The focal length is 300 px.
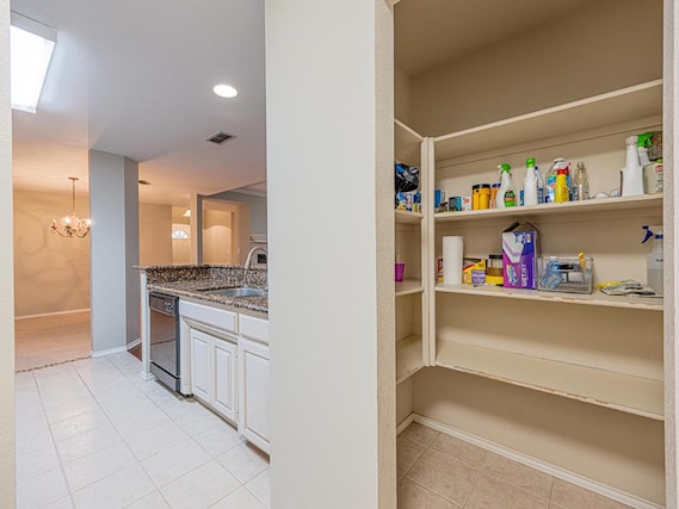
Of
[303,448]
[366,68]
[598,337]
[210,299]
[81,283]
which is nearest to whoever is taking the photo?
[366,68]

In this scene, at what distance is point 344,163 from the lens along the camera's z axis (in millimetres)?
1119

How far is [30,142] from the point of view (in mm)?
3060

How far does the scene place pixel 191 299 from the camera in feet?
7.48

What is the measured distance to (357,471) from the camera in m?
1.10

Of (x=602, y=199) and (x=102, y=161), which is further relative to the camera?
(x=102, y=161)

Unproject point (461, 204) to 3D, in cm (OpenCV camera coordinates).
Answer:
(66, -28, 171)

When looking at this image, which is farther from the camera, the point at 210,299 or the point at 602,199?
the point at 210,299

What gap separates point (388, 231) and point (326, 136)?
441 millimetres

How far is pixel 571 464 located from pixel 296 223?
5.89 feet

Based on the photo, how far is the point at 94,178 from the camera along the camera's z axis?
11.2ft

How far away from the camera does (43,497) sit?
1.45m

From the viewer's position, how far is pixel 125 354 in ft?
11.5

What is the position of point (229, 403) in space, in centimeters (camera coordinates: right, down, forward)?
(-73, 98, 197)

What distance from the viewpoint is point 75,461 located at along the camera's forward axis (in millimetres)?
1699

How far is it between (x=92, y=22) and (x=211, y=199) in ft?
15.3

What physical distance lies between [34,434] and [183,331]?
3.54 ft

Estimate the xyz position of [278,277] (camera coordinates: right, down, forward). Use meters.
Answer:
(-0.28, 0.10, 1.36)

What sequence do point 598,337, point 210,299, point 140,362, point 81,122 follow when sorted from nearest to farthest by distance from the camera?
point 598,337, point 210,299, point 81,122, point 140,362

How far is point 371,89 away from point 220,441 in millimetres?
2145

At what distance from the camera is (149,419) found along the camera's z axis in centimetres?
215

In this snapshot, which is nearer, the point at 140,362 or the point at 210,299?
the point at 210,299

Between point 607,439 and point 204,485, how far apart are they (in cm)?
199
